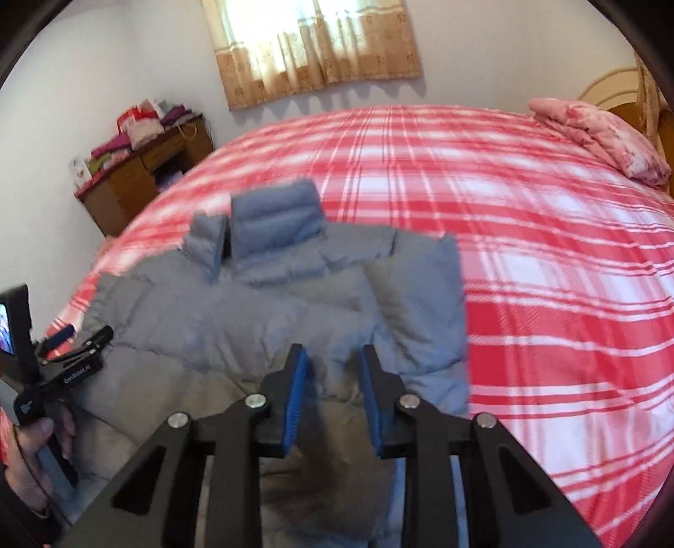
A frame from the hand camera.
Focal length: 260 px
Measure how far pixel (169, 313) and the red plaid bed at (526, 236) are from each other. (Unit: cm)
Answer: 39.3 centimeters.
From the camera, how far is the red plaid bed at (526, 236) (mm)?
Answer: 227 millimeters.
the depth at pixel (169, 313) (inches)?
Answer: 8.6 inches.
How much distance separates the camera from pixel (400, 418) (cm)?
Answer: 7.3 centimeters.
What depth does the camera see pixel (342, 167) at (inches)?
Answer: 17.3 inches.
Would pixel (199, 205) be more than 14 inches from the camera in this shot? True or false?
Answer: True.
